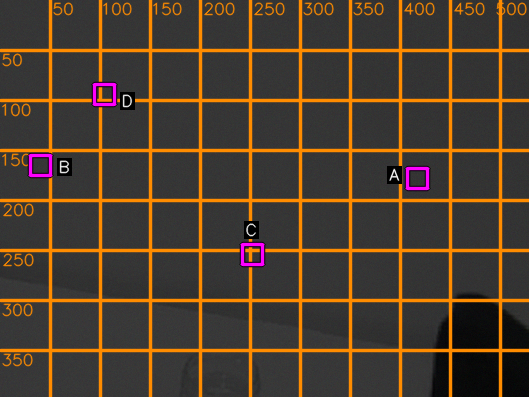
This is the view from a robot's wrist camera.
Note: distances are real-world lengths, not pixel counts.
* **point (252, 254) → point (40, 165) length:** 7 inches
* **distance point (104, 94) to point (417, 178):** 9 inches
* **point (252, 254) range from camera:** 26 inches
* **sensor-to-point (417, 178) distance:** 24 inches
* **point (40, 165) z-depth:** 25 inches
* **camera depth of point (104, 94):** 24 inches
